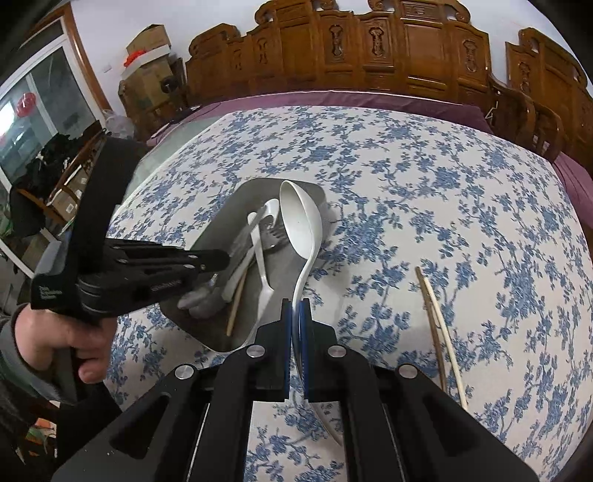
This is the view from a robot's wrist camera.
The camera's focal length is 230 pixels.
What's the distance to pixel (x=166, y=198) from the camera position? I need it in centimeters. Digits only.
43.7
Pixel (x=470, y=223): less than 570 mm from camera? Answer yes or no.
Yes
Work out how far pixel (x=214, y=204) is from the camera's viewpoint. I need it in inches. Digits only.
14.7
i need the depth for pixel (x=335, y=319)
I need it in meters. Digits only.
0.216
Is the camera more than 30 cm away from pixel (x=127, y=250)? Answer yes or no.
No
